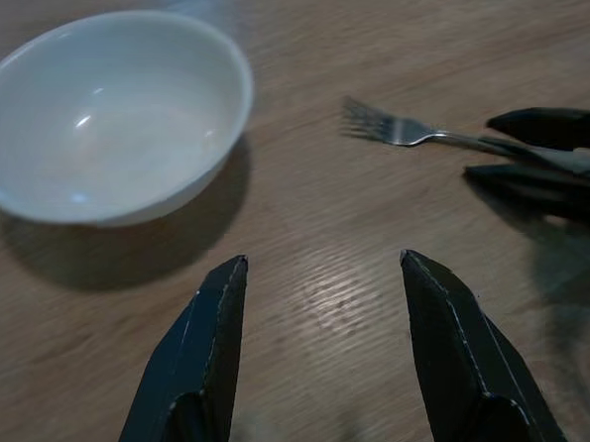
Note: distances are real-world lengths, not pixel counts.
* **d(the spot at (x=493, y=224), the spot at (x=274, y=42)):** 0.210 metres
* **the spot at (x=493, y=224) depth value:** 0.234 metres
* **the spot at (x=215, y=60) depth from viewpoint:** 0.230 metres
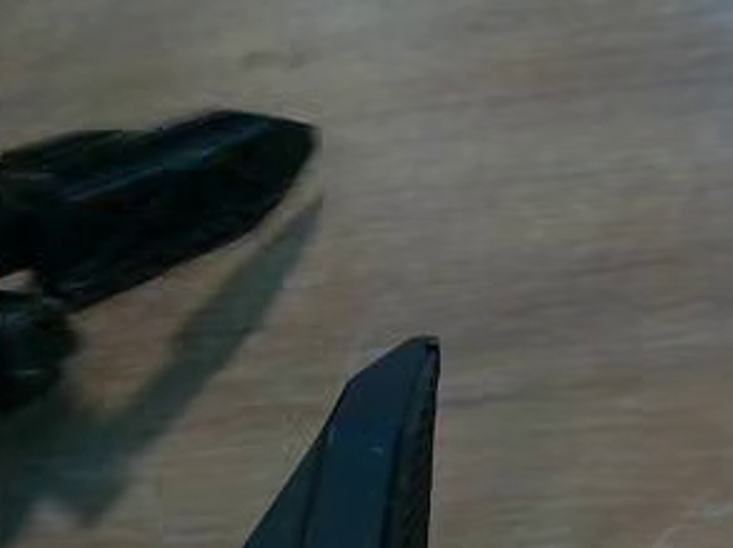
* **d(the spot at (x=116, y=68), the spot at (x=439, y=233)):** 0.145 metres
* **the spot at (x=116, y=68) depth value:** 0.314 metres
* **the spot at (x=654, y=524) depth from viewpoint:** 0.152 metres
